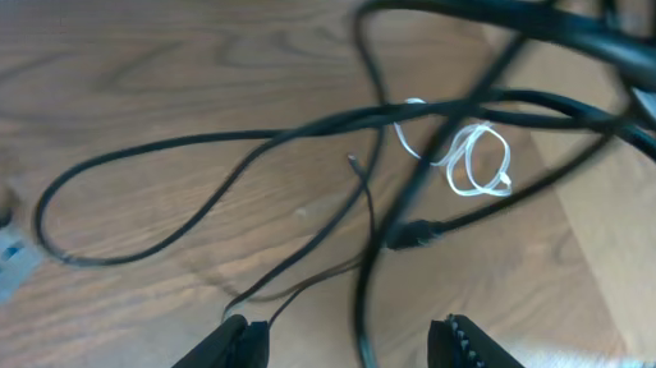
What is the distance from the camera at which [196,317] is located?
0.429 meters

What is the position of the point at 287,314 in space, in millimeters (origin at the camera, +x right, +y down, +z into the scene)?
(-46, 150, 474)

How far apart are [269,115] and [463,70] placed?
41.0cm

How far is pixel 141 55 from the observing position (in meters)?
0.477

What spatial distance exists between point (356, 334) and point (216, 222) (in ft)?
0.710

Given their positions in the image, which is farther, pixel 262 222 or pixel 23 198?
pixel 262 222

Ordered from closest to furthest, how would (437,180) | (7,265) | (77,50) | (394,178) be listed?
1. (7,265)
2. (77,50)
3. (394,178)
4. (437,180)

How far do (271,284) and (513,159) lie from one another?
1.703 feet

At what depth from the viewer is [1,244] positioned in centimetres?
37.2

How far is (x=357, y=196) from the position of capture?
1.855ft

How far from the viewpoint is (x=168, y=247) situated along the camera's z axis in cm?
43.5

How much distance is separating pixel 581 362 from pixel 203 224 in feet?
2.233

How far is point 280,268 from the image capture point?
48.6cm

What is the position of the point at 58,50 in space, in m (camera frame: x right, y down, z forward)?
(-0.275, -0.136, 0.438)

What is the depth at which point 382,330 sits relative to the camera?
0.527 meters

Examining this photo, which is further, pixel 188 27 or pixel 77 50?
pixel 188 27

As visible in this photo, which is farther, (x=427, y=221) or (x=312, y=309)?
(x=427, y=221)

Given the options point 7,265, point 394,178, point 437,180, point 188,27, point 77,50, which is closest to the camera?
point 7,265

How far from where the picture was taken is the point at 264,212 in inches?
19.51

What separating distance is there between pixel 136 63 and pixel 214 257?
9.15 inches

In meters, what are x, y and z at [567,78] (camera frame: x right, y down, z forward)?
(0.428, -0.189, 0.721)

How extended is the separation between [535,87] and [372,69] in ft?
1.152

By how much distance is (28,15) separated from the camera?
17.09 inches
